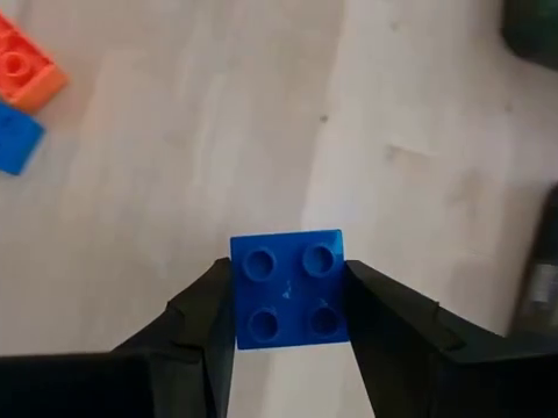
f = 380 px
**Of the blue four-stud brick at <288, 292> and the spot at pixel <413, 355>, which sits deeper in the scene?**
blue four-stud brick at <288, 292>

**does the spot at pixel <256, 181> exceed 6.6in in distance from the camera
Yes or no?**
yes

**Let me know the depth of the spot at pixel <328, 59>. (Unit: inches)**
10.0

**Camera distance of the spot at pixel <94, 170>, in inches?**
8.4

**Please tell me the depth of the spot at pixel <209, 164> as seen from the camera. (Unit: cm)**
23.0

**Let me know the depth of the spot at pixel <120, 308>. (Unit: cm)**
21.2

